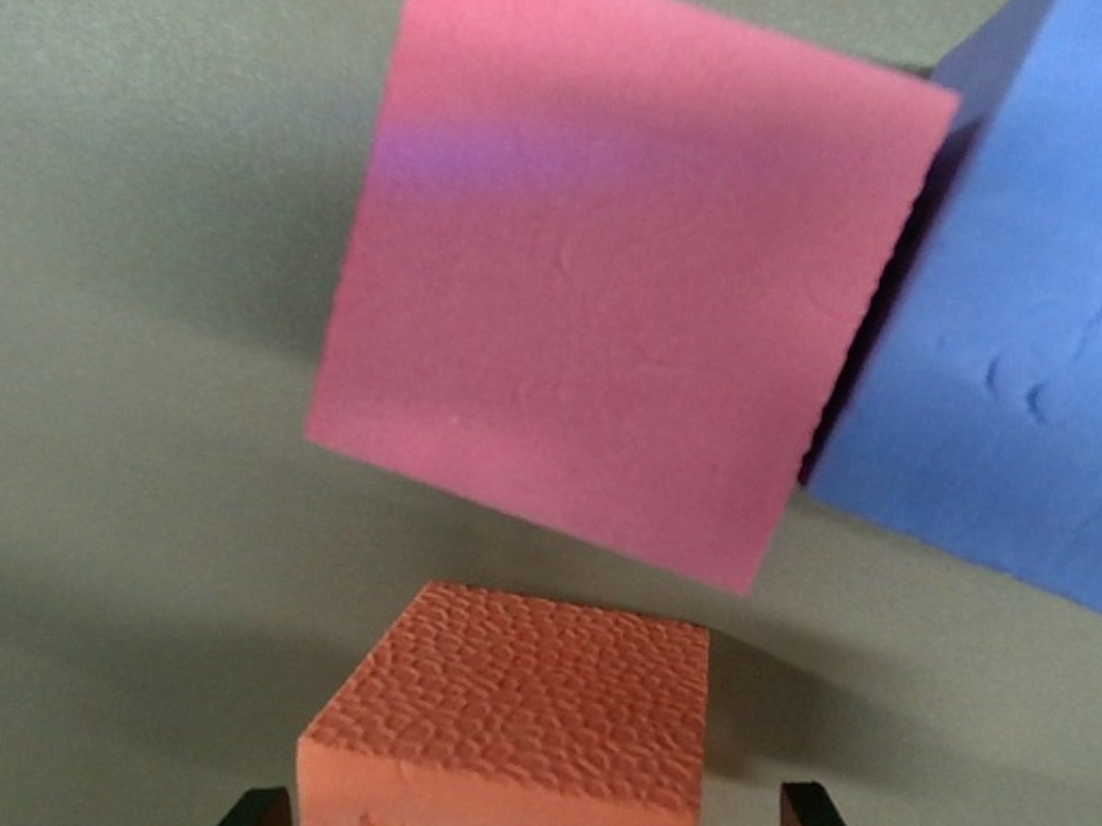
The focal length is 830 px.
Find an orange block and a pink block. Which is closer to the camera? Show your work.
Orange block: at (499, 773), depth ≈ 11.7 cm
Pink block: at (638, 200), depth ≈ 8.9 cm
Comparison: 8.9 < 11.7
Closer to the camera: pink block
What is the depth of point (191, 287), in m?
0.159
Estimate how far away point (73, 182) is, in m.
0.156
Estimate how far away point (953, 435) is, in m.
0.086
